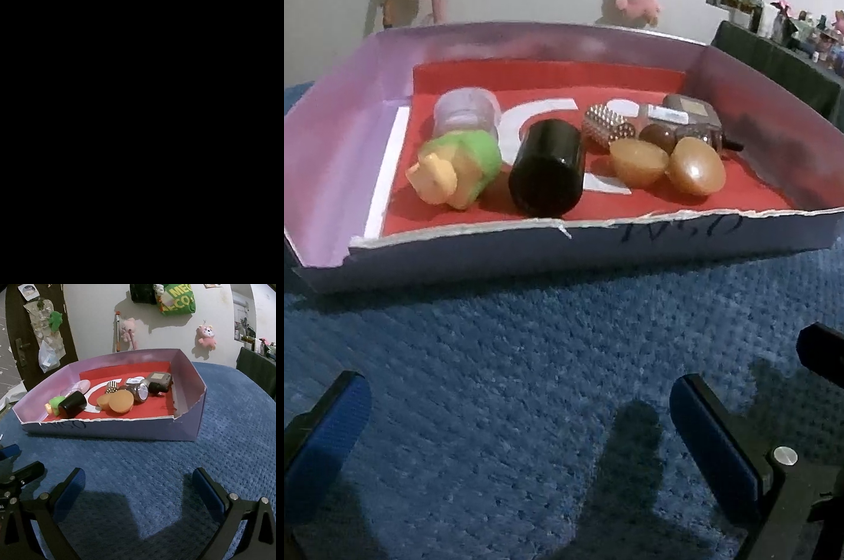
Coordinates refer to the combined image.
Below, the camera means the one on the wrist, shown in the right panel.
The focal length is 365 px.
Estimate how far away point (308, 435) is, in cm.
6.9
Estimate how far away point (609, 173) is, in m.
0.215
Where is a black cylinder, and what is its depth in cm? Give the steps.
Location: (548, 169)
Edges: (513, 167), (583, 169)
Apparent size = √((583 - 513)² + (169 - 167)²) = 70 px
Actual size ≈ 3.2 cm
Distance from the camera = focal length × actual size / apparent size = 365 × 3.2 / 70 = 16.7 cm
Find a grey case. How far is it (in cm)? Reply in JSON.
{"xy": [689, 110], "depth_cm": 24.9}
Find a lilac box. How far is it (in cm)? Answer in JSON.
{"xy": [326, 144], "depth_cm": 16.5}
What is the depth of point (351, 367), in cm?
12.4
